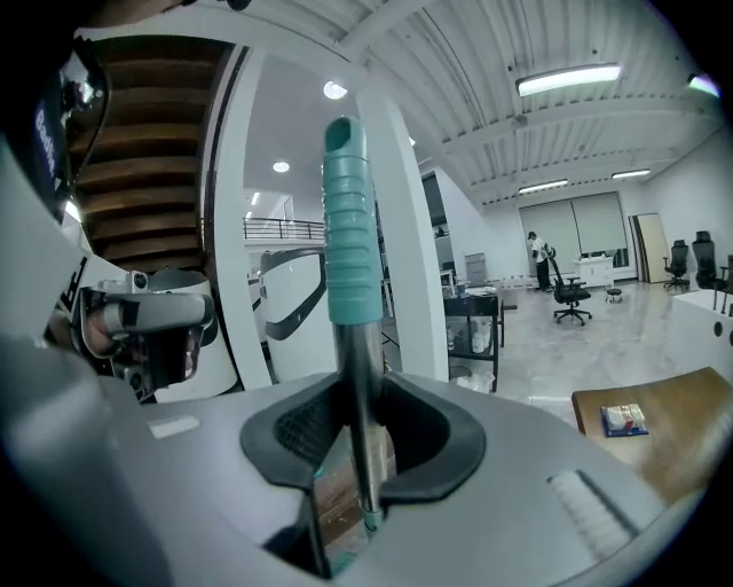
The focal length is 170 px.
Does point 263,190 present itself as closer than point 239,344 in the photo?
No

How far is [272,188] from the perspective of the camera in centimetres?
597.9

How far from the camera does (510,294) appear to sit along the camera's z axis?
417.2 centimetres

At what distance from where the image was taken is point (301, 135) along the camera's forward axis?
3.803m

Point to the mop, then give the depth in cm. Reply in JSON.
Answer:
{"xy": [351, 228], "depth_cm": 7.7}

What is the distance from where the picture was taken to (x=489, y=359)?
3.839 ft

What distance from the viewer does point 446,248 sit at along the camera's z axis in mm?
6133

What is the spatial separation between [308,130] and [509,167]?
4960 millimetres

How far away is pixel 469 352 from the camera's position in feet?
4.355

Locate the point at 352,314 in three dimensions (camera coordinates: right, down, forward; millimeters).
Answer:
(-7, 13, 81)

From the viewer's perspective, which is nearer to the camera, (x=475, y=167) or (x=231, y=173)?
(x=231, y=173)

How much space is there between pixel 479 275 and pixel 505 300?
5.248 ft

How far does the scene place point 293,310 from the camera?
85.7cm

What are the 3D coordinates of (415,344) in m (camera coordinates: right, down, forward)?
(0.291, 0.347, 0.989)

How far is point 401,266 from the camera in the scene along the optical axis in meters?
0.980

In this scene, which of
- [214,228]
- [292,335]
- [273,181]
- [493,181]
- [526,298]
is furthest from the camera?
[273,181]

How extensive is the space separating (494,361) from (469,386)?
1.371 ft

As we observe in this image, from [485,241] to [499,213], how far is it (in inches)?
39.10
